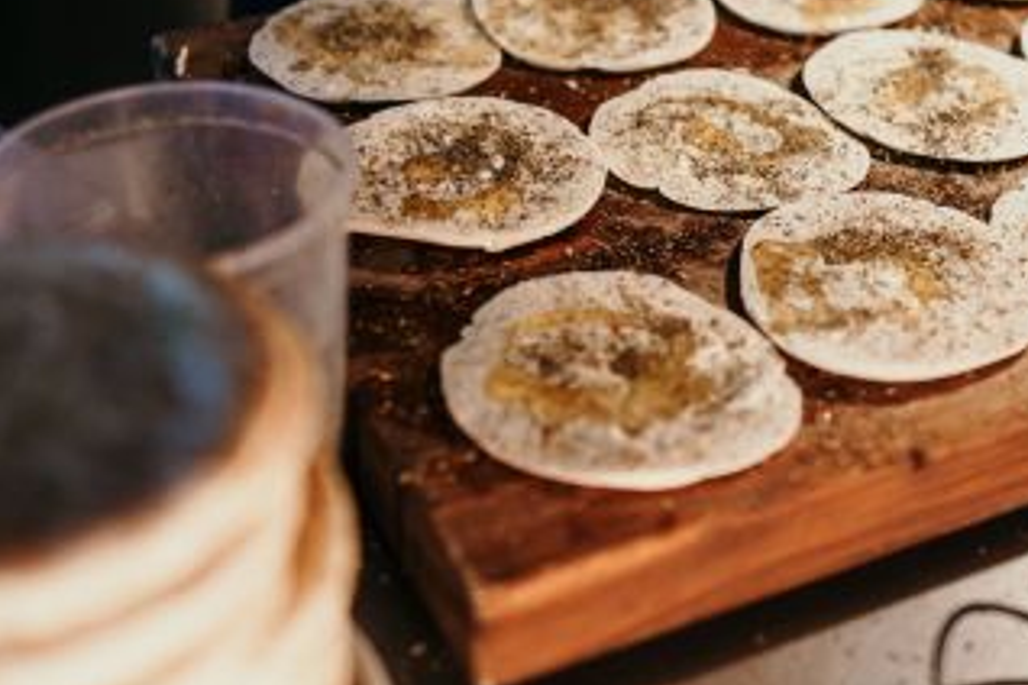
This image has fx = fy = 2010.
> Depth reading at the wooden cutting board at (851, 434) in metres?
It's 0.657 m away.
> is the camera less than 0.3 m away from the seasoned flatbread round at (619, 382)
No
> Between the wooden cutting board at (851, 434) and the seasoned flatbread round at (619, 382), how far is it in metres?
Straight line: 0.079 m.
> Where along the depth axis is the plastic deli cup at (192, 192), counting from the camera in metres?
Looks like 0.609 m.
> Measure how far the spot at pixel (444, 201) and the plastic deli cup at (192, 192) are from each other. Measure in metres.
Just about 0.170 m.
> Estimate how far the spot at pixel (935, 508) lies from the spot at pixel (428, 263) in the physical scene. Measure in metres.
It comes to 0.209 m.
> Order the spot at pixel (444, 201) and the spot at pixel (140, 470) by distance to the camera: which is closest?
Should be the spot at pixel (140, 470).
